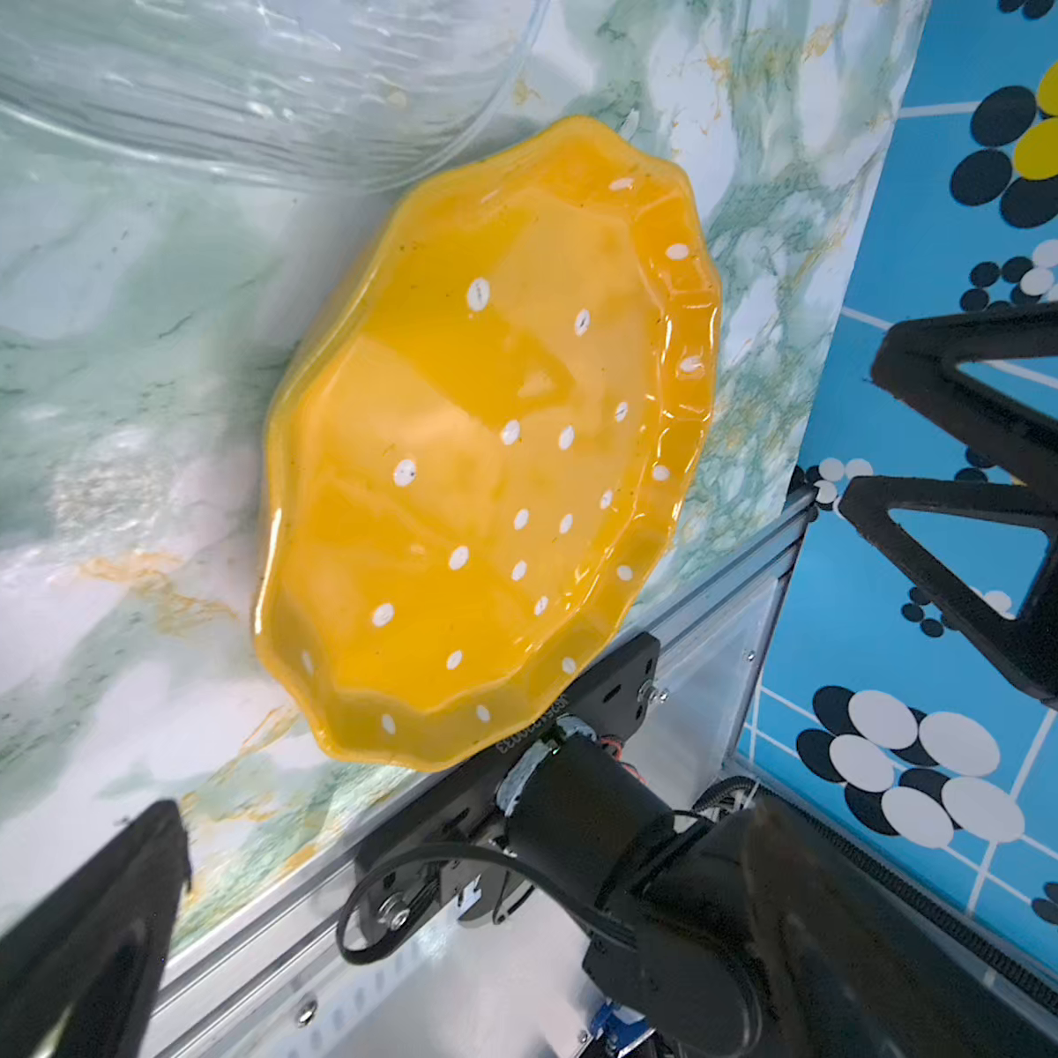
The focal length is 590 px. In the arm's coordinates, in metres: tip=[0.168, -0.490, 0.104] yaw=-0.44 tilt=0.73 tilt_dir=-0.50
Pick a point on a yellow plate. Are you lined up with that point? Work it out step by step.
Yellow plate: at (492, 406)
Going straight down, the gripper lands at: (263, 617)
Offset right in the image ≈ 0.086 m
Offset up in the image ≈ 0.023 m
Image right, in the arm's axes = (cos(yaw), sin(yaw)) = (cos(-0.44), sin(-0.44)) = (0.905, -0.426)
Image up, in the arm's axes = (-sin(yaw), cos(yaw)) = (0.426, 0.905)
Move = offset right × image right + offset up × image up = 0.086 × (0.905, -0.426) + 0.023 × (0.426, 0.905) = (0.088, -0.016) m
New position = tip + move = (0.168, -0.490) + (0.088, -0.016) = (0.256, -0.506) m
Distance to move = √(0.088² + (-0.016)²) = 0.089 m
Lined up (within 0.02 m)? 0.089 ≥ 0.02, so no
